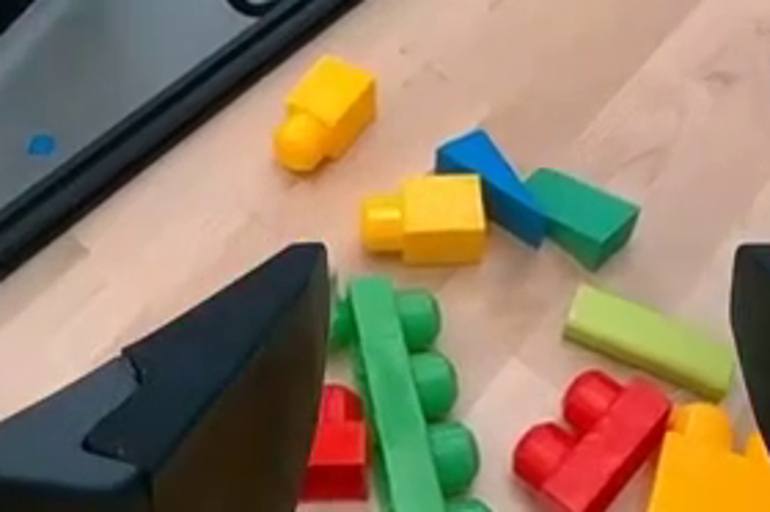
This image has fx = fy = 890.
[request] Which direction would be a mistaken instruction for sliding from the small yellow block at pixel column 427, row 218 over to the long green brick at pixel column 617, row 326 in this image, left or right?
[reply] left
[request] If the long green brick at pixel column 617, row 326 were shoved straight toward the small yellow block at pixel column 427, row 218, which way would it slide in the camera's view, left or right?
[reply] left
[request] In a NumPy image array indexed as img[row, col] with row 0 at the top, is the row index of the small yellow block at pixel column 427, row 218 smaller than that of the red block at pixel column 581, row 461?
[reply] yes
